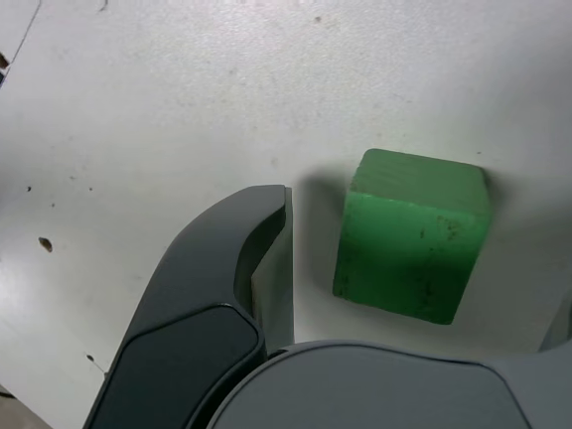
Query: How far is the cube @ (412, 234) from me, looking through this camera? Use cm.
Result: 10.3 cm
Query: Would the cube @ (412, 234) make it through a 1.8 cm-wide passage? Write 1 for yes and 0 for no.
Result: 0
